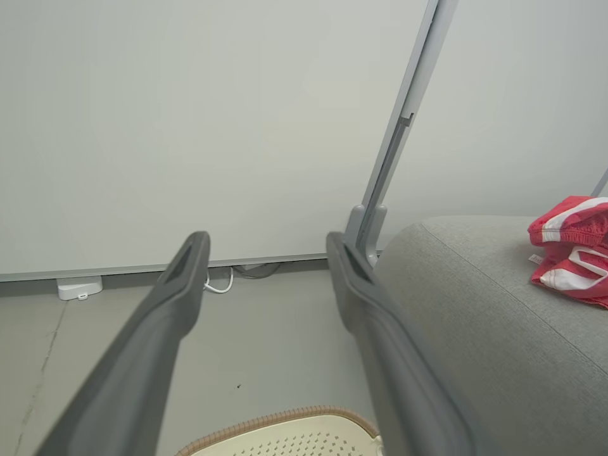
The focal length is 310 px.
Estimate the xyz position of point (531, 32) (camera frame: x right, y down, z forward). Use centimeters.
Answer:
(57.7, -49.5, 78.5)

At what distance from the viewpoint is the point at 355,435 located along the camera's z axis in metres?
0.439

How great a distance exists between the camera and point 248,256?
0.832 m

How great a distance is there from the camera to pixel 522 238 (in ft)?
1.890

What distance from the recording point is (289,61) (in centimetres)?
60.7

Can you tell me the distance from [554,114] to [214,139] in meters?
1.035

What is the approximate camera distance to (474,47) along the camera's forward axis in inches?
29.56

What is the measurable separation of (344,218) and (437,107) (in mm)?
372

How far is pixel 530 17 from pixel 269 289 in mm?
956

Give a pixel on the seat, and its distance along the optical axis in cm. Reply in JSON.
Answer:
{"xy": [494, 354], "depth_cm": 44.5}

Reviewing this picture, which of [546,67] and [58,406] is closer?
[58,406]

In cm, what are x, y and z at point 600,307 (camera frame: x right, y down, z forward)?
(39.1, 10.5, 42.5)

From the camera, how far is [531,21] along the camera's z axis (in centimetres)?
76.6

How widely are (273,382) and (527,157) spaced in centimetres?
104.7

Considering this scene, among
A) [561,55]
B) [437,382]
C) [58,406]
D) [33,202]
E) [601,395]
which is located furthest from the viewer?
[561,55]

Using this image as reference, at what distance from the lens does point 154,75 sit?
0.526 metres

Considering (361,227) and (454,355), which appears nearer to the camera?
(454,355)

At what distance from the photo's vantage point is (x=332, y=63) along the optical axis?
2.119 feet
